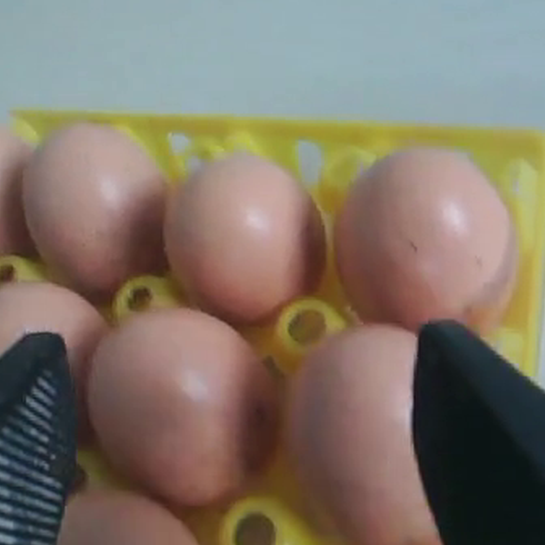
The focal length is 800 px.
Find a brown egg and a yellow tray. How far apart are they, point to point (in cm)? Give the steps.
Brown egg: at (180, 396), depth ~ 16.8 cm
Yellow tray: at (260, 539), depth ~ 16.6 cm
Offset across the image ~ 3.3 cm
Depth offset = 16.8 - 16.6 = 0.2 cm
Total distance = sqrt(offset across the image**2 + depth offset**2) = sqrt(3.3**2 + 0.2**2) = 3.3 cm
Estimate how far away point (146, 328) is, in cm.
17.6
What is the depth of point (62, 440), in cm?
10.4
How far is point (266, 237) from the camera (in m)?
0.19
